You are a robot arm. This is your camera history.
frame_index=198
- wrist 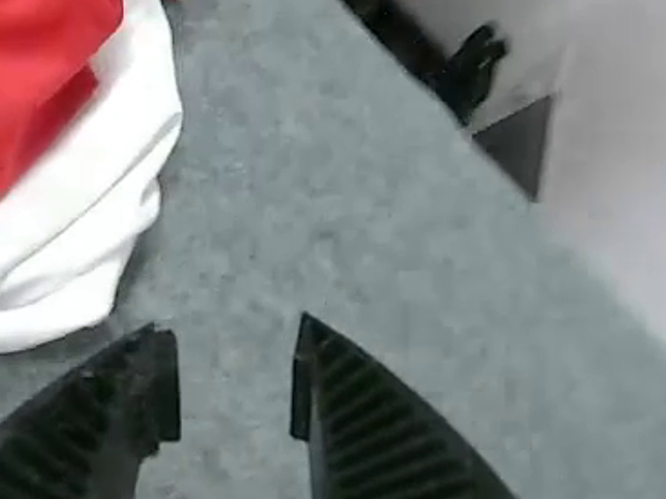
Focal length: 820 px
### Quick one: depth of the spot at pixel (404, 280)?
~40.7cm

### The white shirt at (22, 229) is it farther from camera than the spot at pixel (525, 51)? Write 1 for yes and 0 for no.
0

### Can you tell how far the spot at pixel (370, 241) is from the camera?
~40.2cm

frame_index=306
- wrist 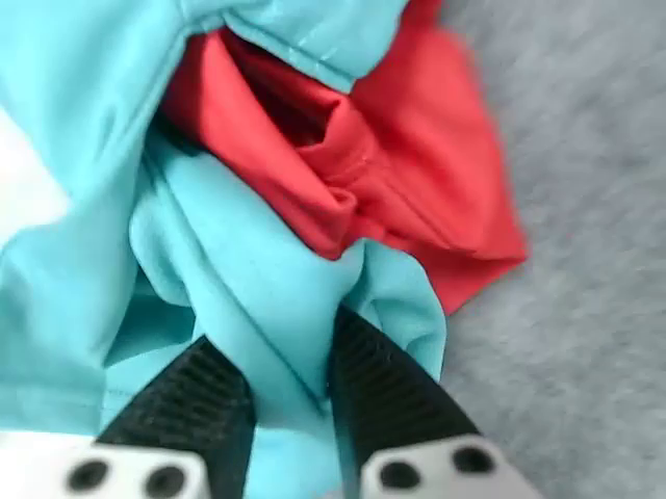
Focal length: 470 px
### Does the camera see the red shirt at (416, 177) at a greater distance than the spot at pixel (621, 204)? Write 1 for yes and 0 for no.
0

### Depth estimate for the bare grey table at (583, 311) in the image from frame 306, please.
~21.3cm

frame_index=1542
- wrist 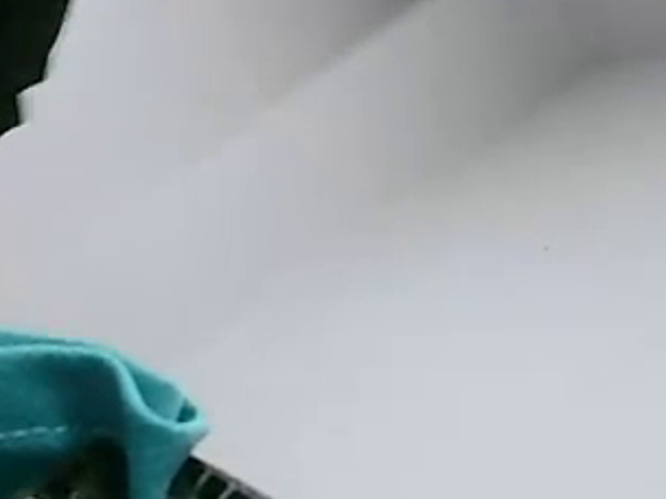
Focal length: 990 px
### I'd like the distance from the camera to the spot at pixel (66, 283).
~125.5cm

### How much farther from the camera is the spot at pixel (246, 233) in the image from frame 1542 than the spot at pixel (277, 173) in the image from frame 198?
90.8cm

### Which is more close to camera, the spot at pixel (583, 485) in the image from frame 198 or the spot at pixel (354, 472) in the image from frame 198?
The spot at pixel (354, 472) in the image from frame 198

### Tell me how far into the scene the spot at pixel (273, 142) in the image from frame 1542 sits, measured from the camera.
~131.7cm

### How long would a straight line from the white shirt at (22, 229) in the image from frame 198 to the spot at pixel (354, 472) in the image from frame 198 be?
~20.7cm

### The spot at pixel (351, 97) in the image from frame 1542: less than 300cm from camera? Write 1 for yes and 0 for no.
1

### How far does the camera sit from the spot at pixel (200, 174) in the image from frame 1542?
~130.2cm

